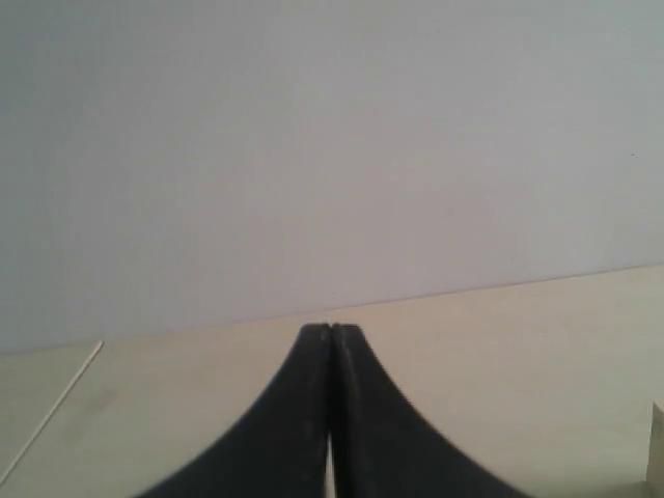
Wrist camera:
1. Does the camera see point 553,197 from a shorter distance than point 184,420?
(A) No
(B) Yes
(A)
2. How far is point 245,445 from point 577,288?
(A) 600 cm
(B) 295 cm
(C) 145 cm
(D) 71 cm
(D)
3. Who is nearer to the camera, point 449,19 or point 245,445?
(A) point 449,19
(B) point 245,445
(B)
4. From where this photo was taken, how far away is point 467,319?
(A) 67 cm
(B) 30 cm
(A)
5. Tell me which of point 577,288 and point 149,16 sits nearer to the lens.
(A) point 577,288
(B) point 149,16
(B)
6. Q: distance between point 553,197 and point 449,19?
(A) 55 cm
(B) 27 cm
(B)
